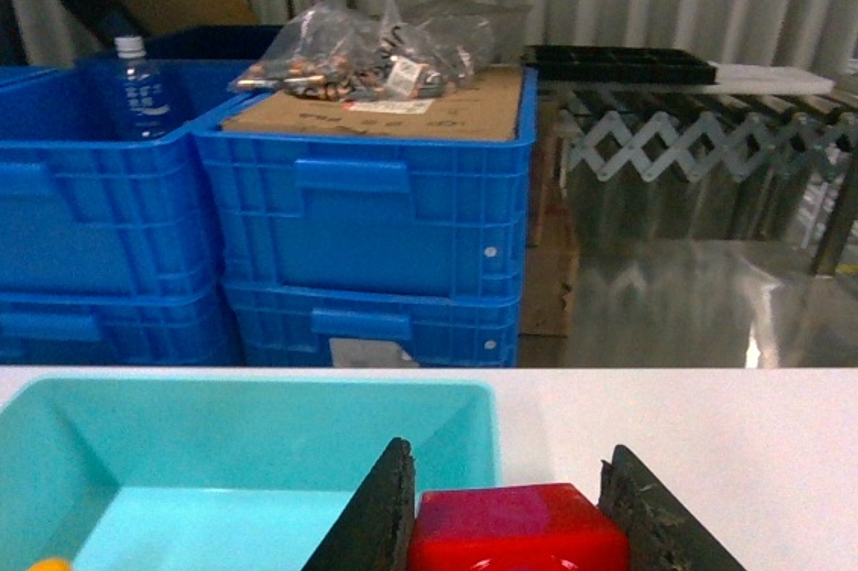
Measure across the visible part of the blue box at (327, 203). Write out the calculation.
True size ≈ 30.3 cm
Opposite edges: (219, 215), (527, 183)
Apparent size = √((527 - 219)² + (215 - 183)²) = 310 px
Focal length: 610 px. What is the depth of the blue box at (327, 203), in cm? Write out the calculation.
Distance from the camera = focal length · true size / apparent size = 610 · 30.3 / 310 = 59.6 cm
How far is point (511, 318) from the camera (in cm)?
62.7
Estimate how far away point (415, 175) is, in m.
0.555
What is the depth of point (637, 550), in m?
0.084
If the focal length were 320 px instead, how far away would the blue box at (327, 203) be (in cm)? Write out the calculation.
Distance from the camera = focal length · true size / apparent size = 320 · 30.3 / 310 = 31.3 cm
